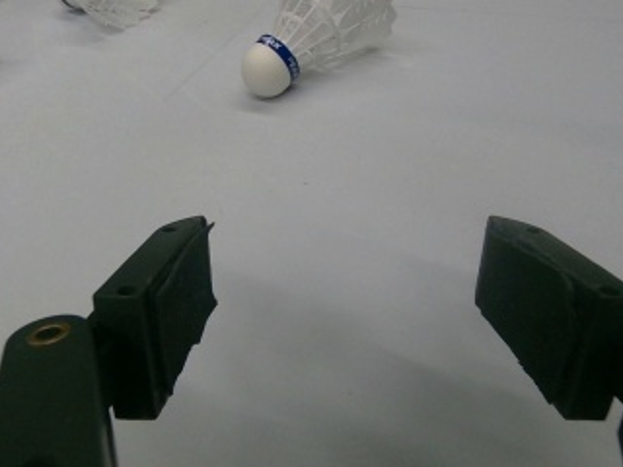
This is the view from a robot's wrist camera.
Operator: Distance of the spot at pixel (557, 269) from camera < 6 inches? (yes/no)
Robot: yes
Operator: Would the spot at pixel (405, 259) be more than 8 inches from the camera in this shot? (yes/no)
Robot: no
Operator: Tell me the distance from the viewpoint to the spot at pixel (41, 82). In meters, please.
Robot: 0.252 meters
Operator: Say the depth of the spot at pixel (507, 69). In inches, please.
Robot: 8.5 inches
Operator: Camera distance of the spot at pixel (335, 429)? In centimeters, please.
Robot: 11.1 centimeters
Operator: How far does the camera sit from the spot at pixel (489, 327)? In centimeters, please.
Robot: 12.5 centimeters
